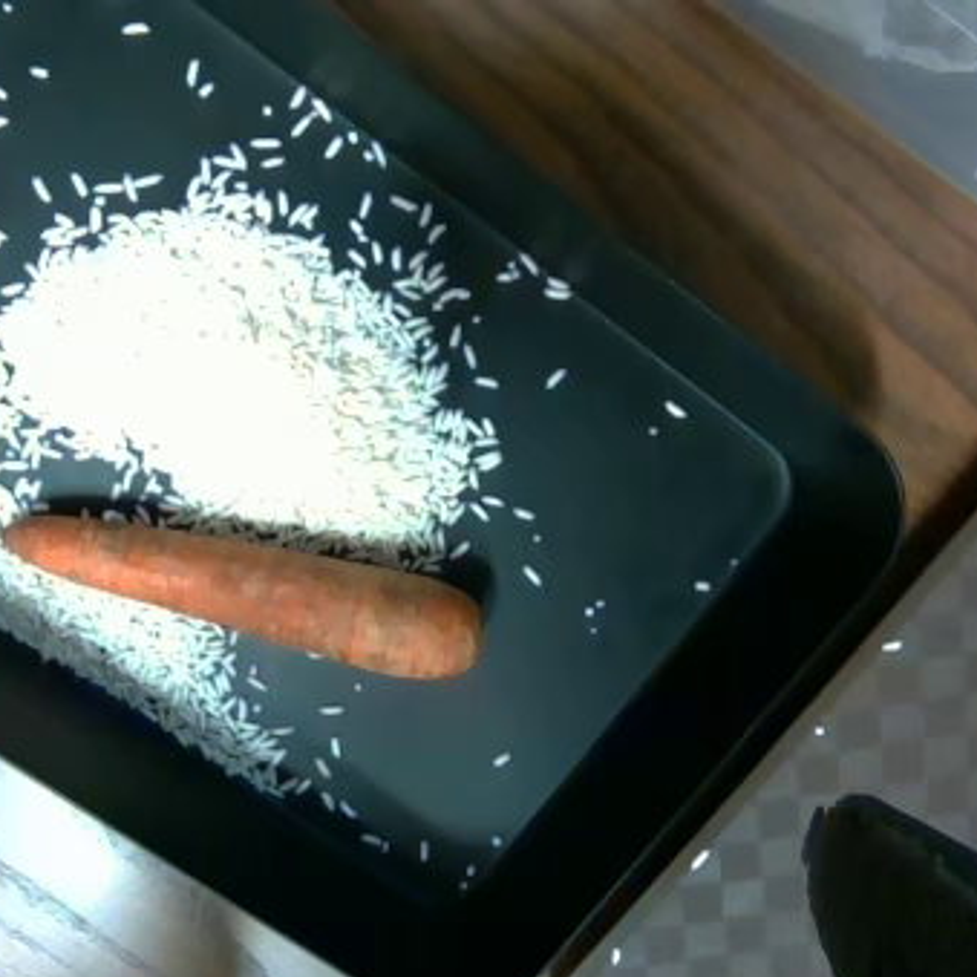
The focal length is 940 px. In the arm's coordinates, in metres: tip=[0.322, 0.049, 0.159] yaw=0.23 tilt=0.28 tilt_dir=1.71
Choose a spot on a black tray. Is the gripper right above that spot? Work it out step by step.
Black tray: pixel (762, 488)
Going straight down, the gripper lands at: (362, 536)
Offset right in the picture ≈ 0.110 m
Offset up in the picture ≈ 0.014 m
Picture right, in the arm's axes = (cos(yaw), sin(yaw)) = (cos(0.23), sin(0.23)) = (0.974, 0.228)
Picture up, in the arm's axes = (-sin(yaw), cos(yaw)) = (-0.228, 0.974)
Move = offset right × picture right + offset up × picture up = 0.110 × (0.974, 0.228) + 0.014 × (-0.228, 0.974) = (0.104, 0.039) m
Target = tip + move = (0.322, 0.049) + (0.104, 0.039) = (0.426, 0.088) m
Length of the move = √(0.104² + 0.039²) = 0.111 m
Lined up (within 0.02 m)? 0.111 ≥ 0.02, so no
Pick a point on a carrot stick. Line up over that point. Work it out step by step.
Carrot stick: pixel (378, 618)
Going straight down, the gripper lands at: (362, 536)
Offset right in the picture ≈ 0.005 m
Offset up in the picture ≈ -0.018 m
Picture right, in the arm's axes = (cos(yaw), sin(yaw)) = (cos(0.23), sin(0.23)) = (0.974, 0.228)
Picture up, in the arm's axes = (-sin(yaw), cos(yaw)) = (-0.228, 0.974)
Move = offset right × picture right + offset up × picture up = 0.005 × (0.974, 0.228) + (-0.018) × (-0.228, 0.974) = (0.009, -0.016) m
Target = tip + move = (0.322, 0.049) + (0.009, -0.016) = (0.331, 0.033) m
Length of the move = √(0.009² + (-0.016)²) = 0.018 m
Lined up before moving (within 0.02 m)? 0.018 < 0.02, so yes
